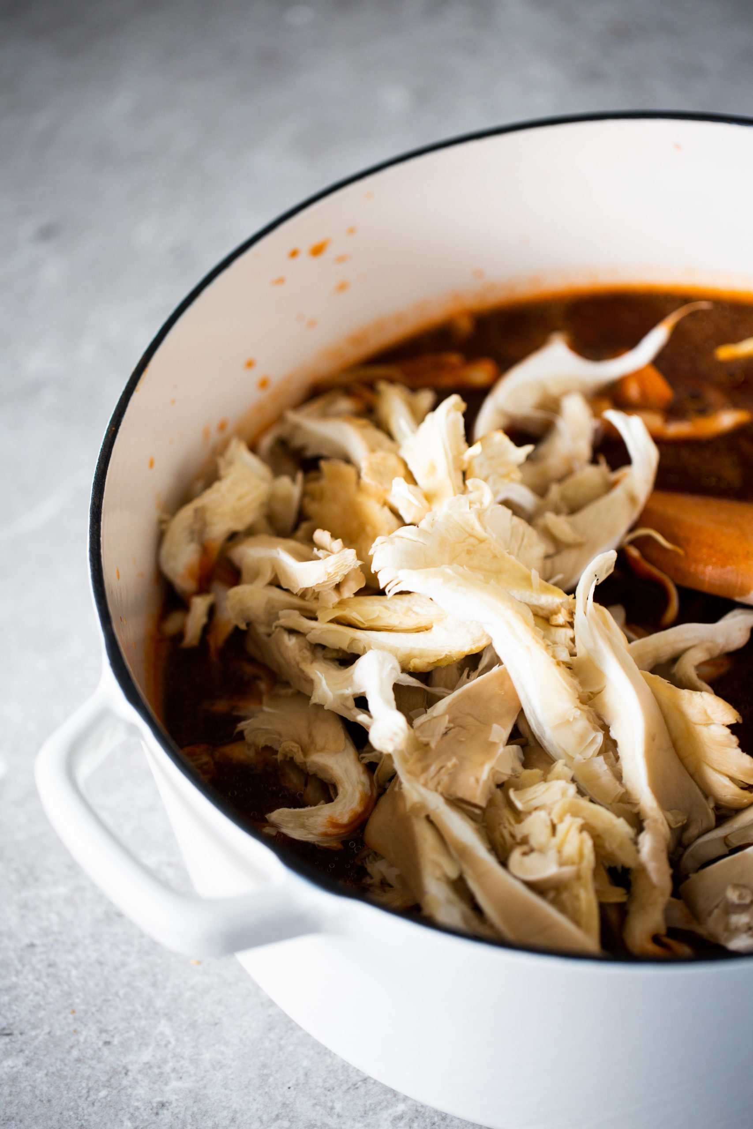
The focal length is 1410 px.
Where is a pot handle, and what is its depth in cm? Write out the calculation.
Pixel: (130, 873)
Opposite edges: (42, 746), (252, 947)
Size in the image = √((252 - 42)² + (947 - 746)²) = 291 px
Physical size ≈ 7.8 cm
Distance from the camera = focal length × physical size / size in the image = 1410 × 7.8 / 291 = 37.8 cm
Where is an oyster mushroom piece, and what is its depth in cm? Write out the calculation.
Pixel: (637, 759)
Opposite edges: (596, 559), (661, 952)
Size in the image = √((661 - 596)² + (952 - 559)²) = 398 px
Physical size ≈ 12.5 cm
Distance from the camera = focal length × physical size / size in the image = 1410 × 12.5 / 398 = 44.3 cm
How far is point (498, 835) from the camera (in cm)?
42.7
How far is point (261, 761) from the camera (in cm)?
48.7
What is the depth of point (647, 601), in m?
0.543
